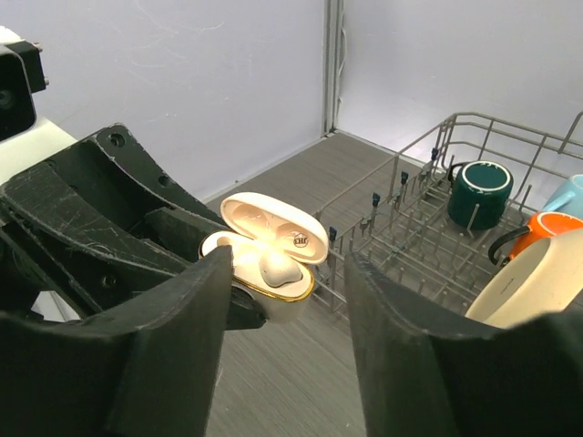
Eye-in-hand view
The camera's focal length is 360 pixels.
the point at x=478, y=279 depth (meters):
0.537
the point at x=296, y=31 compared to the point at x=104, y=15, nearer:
point at x=104, y=15
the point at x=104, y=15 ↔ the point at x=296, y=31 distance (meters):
0.393
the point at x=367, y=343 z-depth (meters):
0.107
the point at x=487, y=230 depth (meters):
0.598
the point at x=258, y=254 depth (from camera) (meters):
0.155
